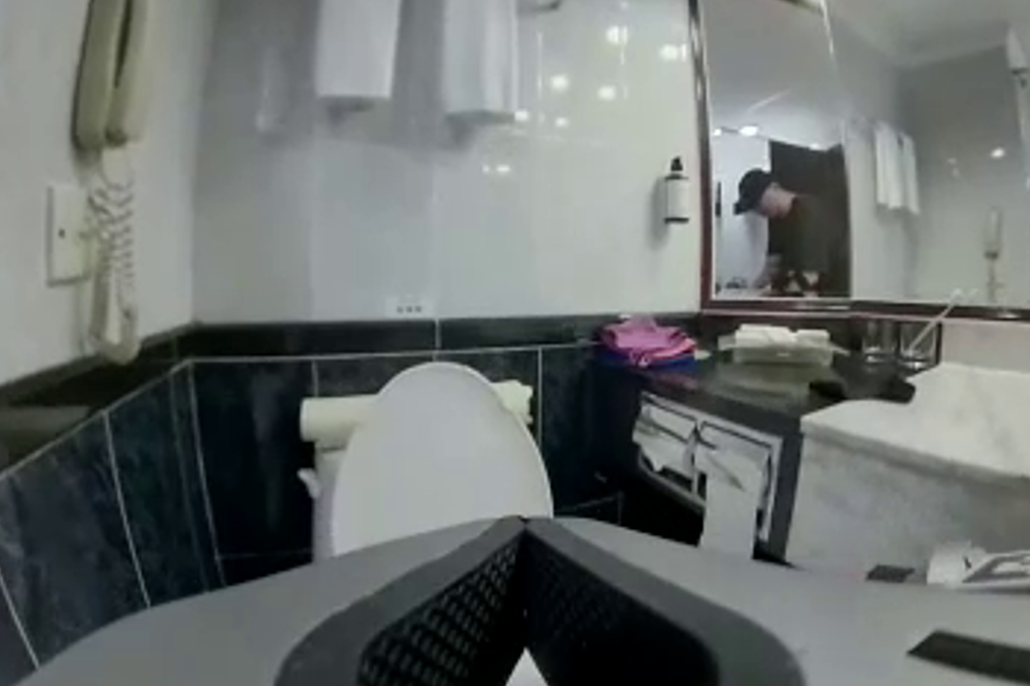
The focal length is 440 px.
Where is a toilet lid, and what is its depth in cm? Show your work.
Location: (439, 454)
Opposite edges: (342, 466), (527, 431)
Apparent size = √((527 − 342)² + (466 − 431)²) = 188 px
Actual size ≈ 29.4 cm
Distance from the camera = focal length × actual size ÷ apparent size = 440 × 29.4 ÷ 188 = 68.8 cm
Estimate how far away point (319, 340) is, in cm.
78.2
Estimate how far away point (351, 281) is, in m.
0.802
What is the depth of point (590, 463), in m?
1.027
